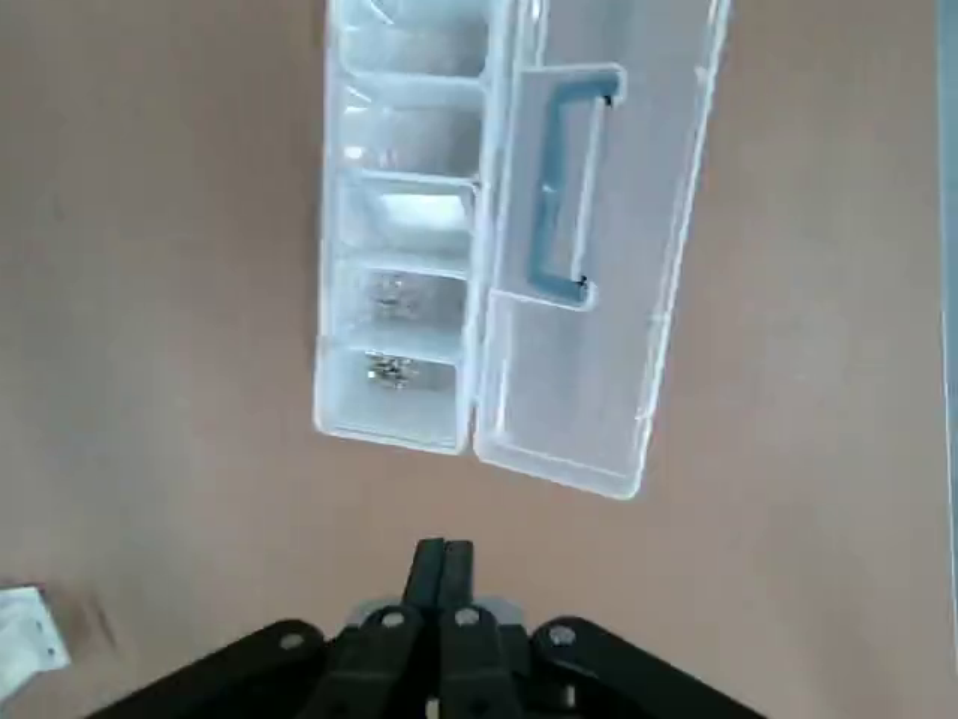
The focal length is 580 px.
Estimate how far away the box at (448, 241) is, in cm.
35.3
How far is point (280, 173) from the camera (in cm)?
46.2
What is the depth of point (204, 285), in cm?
49.9
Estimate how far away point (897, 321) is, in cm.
41.0
